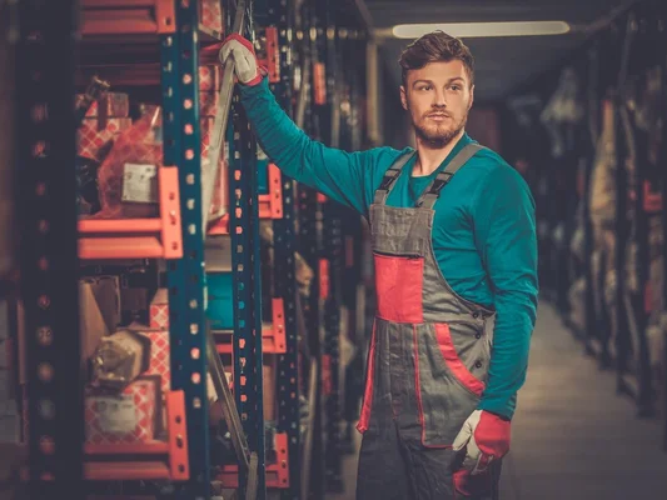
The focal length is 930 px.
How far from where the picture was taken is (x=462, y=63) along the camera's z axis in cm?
294

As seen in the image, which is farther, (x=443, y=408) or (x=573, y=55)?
(x=573, y=55)

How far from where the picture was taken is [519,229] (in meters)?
2.75

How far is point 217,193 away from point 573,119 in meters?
7.63

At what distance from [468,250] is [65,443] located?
1402 millimetres

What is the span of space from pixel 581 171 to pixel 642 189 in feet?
10.8

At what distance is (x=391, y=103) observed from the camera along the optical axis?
16.1m

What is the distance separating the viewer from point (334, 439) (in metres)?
5.30

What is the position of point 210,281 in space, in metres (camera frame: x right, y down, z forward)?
(-0.47, 0.12, 3.60)

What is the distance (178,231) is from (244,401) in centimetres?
112

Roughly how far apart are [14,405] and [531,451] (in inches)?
155

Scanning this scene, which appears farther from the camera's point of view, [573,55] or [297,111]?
[573,55]

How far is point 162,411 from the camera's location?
261 centimetres

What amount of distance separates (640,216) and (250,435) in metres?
4.53

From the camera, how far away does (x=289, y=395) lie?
3863 millimetres

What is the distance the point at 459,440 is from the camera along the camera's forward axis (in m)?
2.75

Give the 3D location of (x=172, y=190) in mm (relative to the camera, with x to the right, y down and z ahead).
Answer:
(-388, -143, 2241)

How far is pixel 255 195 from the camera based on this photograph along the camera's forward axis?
10.4 feet

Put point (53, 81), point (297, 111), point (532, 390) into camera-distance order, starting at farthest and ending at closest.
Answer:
point (532, 390)
point (297, 111)
point (53, 81)

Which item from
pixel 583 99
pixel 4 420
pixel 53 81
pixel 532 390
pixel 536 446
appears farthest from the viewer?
pixel 583 99

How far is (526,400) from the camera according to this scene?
7337 mm

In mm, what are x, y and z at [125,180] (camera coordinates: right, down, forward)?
(-531, -178, 2383)
